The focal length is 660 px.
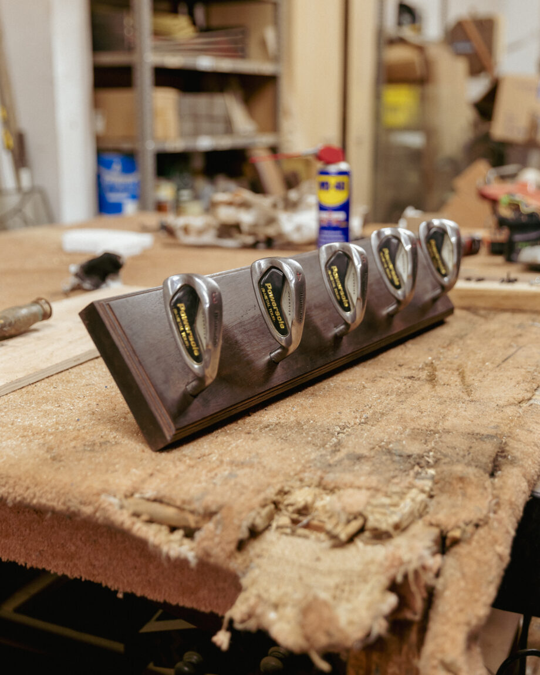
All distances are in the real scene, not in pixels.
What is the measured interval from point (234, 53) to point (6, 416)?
3635 mm

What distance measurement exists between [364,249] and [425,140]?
4487 mm

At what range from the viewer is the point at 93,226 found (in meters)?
2.13

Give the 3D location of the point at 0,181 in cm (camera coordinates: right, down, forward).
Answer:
(-133, -77, 327)

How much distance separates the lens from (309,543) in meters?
0.47

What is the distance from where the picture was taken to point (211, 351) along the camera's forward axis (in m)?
0.58

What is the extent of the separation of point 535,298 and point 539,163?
14.7 ft

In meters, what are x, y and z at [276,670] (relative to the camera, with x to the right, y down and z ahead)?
(0.01, 0.39, 0.77)

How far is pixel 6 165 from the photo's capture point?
327 centimetres

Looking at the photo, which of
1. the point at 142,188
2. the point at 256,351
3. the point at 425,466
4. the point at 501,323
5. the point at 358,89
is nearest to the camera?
the point at 425,466

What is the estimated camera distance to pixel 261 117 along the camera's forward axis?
4.37 meters

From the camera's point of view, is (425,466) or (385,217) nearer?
(425,466)

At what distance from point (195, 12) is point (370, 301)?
3.89 meters

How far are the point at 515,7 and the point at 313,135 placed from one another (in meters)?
5.11

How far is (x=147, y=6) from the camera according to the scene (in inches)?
121

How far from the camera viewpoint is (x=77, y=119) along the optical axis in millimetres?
3275

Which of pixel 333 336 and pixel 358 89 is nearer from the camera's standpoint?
pixel 333 336

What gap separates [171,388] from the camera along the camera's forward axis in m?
0.60

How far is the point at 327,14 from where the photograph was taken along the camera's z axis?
15.0 ft

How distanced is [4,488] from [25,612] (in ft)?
2.11

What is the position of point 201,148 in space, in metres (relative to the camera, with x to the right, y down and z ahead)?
(-0.38, -1.04, 3.61)

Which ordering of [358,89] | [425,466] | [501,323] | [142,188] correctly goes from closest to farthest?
[425,466]
[501,323]
[142,188]
[358,89]

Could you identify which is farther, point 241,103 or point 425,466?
point 241,103
